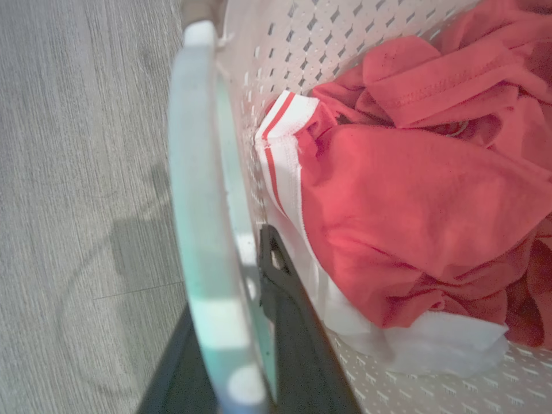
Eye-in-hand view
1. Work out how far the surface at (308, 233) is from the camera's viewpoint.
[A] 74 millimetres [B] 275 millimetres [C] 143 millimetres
C
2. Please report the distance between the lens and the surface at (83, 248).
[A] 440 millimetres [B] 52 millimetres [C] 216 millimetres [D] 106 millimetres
C
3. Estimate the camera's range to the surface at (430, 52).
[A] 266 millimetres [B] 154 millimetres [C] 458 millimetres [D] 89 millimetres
B
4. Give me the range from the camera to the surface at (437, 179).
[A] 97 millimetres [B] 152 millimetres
B
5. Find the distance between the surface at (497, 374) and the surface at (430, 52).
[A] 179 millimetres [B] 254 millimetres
A
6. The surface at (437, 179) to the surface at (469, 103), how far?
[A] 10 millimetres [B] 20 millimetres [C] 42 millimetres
C
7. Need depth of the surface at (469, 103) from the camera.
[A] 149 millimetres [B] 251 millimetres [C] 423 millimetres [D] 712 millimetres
A
